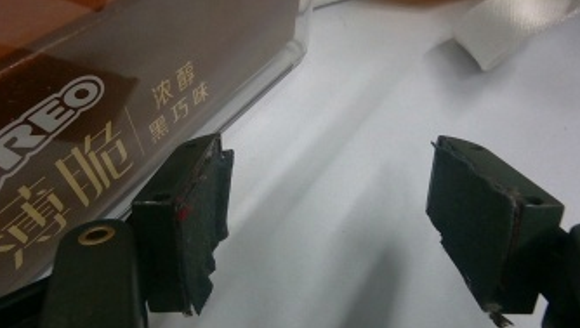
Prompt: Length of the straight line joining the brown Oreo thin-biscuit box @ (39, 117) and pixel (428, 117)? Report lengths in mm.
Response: About 128 mm, straight-line.

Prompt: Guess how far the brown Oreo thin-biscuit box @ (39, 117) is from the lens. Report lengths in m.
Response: 0.074 m or so.

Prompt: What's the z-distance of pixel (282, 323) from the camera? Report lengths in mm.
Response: Somewhere near 101 mm.

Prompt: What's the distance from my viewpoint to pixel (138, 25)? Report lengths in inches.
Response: Roughly 3.3 in.

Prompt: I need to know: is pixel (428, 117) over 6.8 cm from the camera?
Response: yes

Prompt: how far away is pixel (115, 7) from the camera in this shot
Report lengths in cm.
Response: I'd say 7.7 cm.

